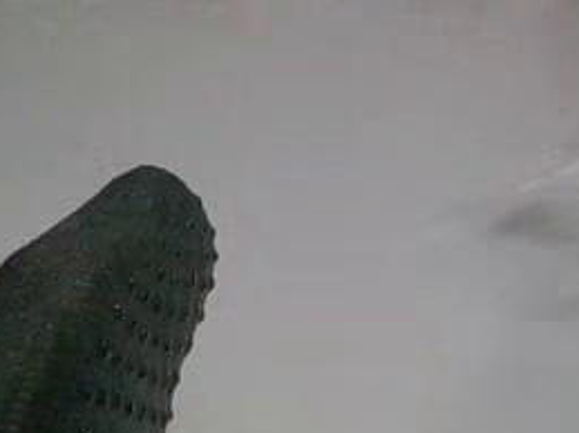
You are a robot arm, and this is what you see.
Give me the depth of the spot at <112, 326>. In inches, please. No need to be exact. Return JSON. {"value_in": 3}
Distance of the spot at <88, 431> from the lens in inches? No need to be exact. Return JSON. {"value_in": 3}
Estimate the distance from the camera to the spot at <501, 224>. In inches, please. No need to be exact. Return JSON. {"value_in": 16}
i need the depth for the spot at <39, 396>
In inches, please. No need to be exact. Return JSON. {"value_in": 3}
checking depth order, the spot at <97, 199> or the spot at <12, 429> nearer the camera? Return JSON. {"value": "spot at <12, 429>"}
